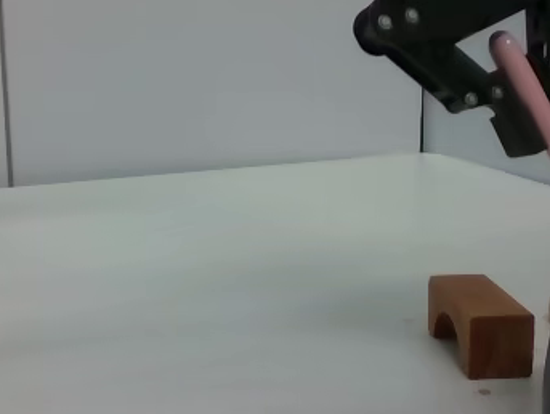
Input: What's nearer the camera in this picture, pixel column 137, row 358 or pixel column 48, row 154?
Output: pixel column 137, row 358
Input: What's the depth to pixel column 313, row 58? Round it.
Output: 93 cm
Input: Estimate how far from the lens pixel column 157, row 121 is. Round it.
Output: 89 cm
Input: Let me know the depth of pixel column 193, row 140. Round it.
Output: 90 cm
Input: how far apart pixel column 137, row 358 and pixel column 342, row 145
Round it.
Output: 54 cm
